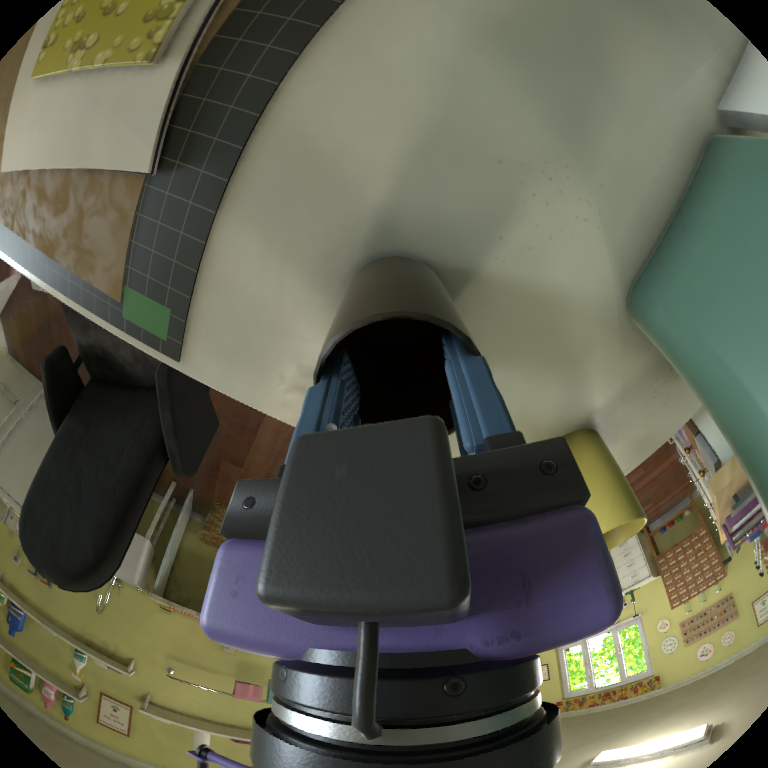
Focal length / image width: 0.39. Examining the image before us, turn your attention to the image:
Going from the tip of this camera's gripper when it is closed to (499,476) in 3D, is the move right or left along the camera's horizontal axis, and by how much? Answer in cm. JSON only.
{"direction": "right", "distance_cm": 1.9}

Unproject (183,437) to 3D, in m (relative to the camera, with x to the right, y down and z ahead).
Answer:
(-0.398, 0.106, 0.503)

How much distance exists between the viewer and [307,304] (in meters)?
0.221

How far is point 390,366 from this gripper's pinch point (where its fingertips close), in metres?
0.058

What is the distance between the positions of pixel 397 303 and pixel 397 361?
0.103 m

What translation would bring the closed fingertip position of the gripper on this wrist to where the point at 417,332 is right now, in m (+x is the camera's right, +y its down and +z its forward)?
(0.018, -0.026, 0.067)

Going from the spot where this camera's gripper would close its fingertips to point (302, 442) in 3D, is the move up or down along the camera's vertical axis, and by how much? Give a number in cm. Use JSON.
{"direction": "down", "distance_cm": 2.4}

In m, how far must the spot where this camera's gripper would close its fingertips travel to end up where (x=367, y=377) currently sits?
0.045

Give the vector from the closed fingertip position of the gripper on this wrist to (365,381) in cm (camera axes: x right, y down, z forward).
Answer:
(-1.9, 1.1, 3.6)

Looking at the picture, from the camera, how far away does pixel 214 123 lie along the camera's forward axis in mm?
128

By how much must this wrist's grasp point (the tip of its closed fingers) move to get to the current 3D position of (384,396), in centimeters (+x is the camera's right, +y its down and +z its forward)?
(-0.7, 2.0, 3.2)

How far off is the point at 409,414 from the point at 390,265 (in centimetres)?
9.0

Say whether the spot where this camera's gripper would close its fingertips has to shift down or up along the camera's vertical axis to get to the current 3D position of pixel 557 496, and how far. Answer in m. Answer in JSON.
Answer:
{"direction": "down", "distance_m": 0.037}

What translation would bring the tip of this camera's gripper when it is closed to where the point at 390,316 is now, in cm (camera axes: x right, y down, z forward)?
(-0.5, -1.3, -4.4)

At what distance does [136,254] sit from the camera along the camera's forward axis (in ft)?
0.592

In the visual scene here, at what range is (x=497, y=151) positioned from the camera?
0.484 ft

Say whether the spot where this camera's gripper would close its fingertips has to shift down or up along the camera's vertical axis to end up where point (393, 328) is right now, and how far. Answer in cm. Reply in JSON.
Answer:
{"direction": "up", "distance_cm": 2.9}

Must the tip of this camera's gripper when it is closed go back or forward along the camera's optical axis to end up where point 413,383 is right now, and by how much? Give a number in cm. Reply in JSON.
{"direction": "forward", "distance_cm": 4.1}

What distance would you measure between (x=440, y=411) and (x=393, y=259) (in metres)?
0.101

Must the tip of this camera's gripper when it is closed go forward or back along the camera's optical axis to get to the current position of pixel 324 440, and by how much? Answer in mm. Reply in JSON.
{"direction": "back", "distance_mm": 101}
